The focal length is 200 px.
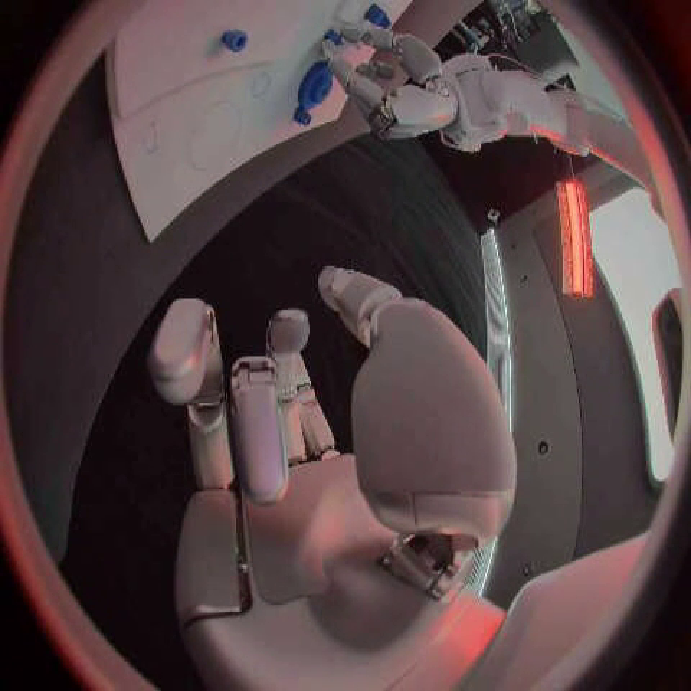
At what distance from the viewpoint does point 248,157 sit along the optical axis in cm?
19.2
